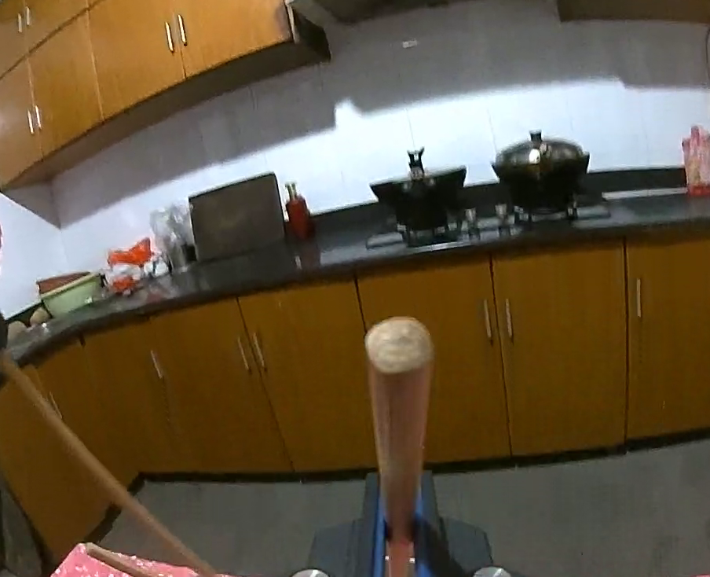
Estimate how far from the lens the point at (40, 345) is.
~1492 millimetres
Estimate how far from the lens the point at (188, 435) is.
~1699 millimetres
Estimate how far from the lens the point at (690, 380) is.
~1206 millimetres
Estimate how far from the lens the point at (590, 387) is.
~1300 millimetres
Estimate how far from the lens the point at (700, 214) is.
~1123 millimetres
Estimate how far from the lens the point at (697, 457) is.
~1196 millimetres
